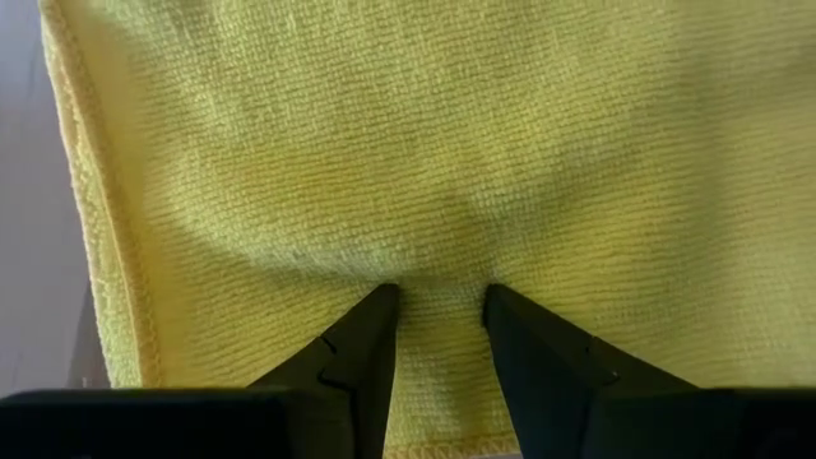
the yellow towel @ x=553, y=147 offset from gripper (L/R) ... 2.4 cm right.
